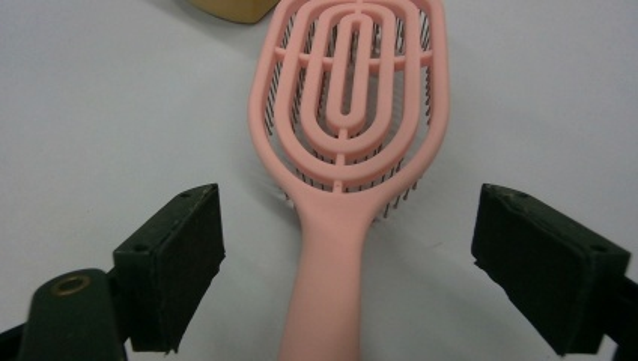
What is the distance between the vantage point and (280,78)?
0.378 feet

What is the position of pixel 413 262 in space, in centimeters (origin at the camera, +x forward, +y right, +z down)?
(12.7, 3.7, 3.2)

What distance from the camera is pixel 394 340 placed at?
11.4 cm

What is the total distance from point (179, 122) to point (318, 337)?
12.0 centimetres

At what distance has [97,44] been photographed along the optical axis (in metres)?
0.177

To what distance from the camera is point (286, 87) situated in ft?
0.359

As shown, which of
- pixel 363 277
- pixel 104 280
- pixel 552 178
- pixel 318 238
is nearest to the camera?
pixel 104 280

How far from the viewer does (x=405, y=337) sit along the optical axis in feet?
0.377

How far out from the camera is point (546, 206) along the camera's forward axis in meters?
0.078

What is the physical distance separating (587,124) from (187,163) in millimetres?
191

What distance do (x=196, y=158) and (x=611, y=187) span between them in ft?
0.603

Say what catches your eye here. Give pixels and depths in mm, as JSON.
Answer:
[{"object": "handle", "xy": [331, 300], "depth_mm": 81}]

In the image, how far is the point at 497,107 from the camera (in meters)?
0.162

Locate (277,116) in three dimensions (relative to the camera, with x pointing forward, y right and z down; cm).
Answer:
(10.2, -1.3, -2.0)

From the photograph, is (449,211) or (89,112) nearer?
(449,211)

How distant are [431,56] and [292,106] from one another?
0.191 feet

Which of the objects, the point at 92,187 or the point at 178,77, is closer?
the point at 92,187

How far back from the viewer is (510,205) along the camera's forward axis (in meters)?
0.080
